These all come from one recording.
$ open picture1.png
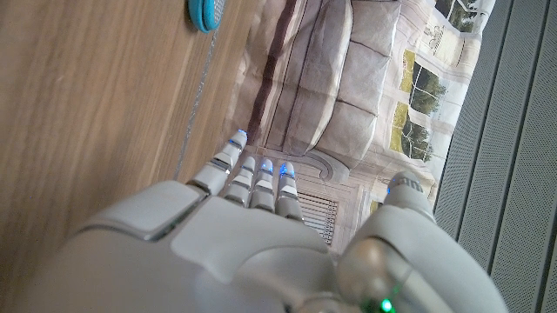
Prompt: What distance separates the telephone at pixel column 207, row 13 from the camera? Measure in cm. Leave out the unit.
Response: 23.7

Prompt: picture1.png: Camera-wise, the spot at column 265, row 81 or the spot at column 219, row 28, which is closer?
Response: spot at column 219, row 28

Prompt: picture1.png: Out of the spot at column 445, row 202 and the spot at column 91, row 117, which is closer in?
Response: spot at column 91, row 117

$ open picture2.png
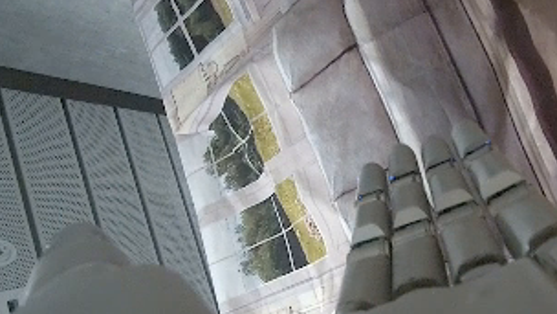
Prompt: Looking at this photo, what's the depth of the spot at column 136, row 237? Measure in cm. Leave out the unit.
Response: 167.8

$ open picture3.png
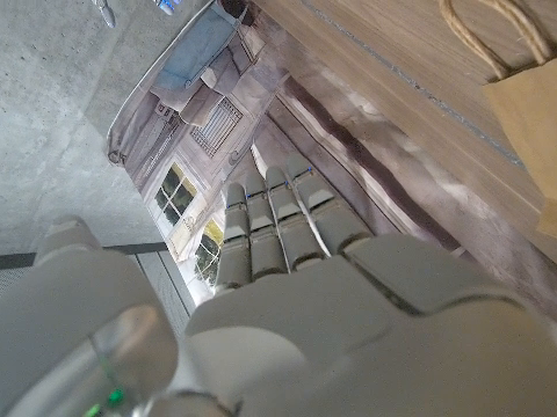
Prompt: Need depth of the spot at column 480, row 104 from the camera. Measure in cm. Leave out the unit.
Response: 32.1

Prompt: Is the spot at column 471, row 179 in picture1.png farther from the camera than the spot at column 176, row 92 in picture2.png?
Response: yes

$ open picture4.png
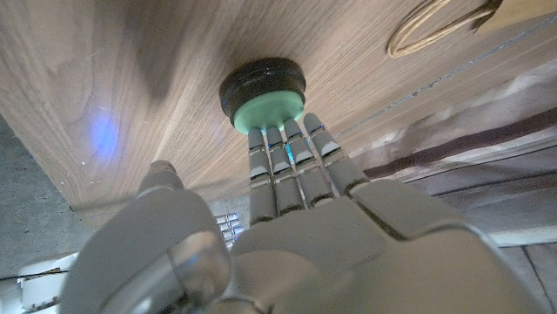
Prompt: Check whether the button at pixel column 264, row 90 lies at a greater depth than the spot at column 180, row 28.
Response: yes

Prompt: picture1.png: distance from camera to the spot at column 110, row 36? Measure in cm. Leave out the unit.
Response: 15.0

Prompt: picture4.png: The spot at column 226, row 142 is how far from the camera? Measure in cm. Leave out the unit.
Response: 30.4

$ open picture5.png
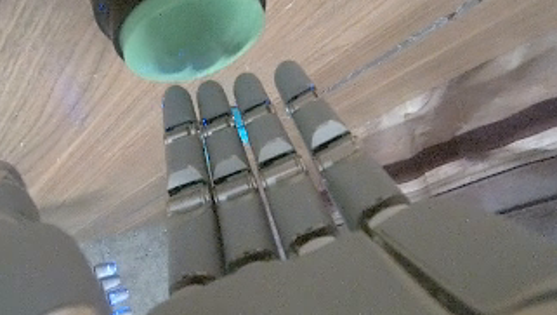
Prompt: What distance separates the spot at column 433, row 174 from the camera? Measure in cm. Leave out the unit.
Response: 63.1

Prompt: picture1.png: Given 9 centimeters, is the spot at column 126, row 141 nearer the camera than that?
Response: no

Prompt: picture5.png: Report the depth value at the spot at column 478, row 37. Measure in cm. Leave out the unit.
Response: 47.6

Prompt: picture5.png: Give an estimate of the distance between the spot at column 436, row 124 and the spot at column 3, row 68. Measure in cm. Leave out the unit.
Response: 58.3

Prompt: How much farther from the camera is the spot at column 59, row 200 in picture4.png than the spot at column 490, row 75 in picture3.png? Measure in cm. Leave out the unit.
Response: 44.5

